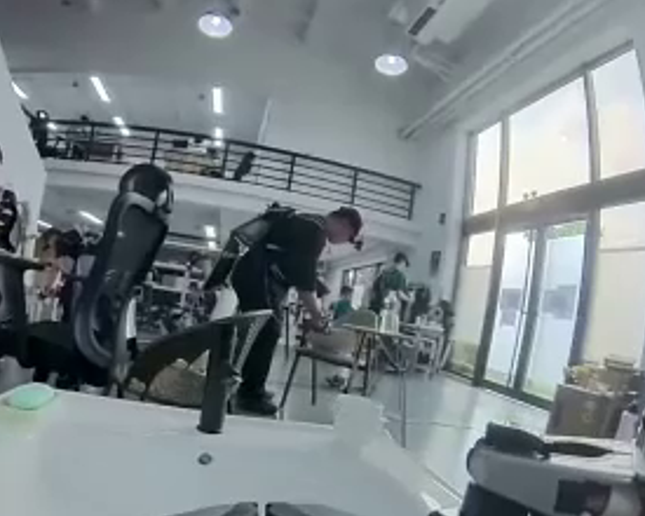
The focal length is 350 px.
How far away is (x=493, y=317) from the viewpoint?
16.506 ft

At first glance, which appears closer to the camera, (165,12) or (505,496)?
(505,496)

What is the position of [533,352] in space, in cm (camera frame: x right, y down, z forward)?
(274.4, 110.4, 425.3)

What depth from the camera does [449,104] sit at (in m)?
5.987

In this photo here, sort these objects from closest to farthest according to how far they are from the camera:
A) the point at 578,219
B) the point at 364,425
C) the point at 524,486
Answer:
the point at 524,486 → the point at 364,425 → the point at 578,219

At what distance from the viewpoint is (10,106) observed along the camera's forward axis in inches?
108.45

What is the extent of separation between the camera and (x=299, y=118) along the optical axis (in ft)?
20.926

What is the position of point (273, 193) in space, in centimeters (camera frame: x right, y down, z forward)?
(-81.7, -111.3, 610.2)

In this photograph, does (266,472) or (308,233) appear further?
(308,233)

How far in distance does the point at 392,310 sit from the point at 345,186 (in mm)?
4830

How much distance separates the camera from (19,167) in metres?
3.058

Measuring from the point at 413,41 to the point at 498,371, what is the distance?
5038mm

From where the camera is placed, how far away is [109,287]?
1.124 meters

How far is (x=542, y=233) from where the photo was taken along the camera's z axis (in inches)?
179.05

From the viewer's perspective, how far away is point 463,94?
569.0cm

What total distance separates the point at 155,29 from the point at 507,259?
6754 millimetres

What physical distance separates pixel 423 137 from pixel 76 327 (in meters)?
7.016

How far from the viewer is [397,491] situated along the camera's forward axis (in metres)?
0.419

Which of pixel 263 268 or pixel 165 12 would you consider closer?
pixel 263 268

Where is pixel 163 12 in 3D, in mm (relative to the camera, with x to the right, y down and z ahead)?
(-2524, -4383, 5399)

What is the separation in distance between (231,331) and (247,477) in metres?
0.226

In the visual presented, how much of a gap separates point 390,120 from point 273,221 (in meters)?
5.348

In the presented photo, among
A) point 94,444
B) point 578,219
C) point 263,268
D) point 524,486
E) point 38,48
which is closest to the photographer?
point 524,486
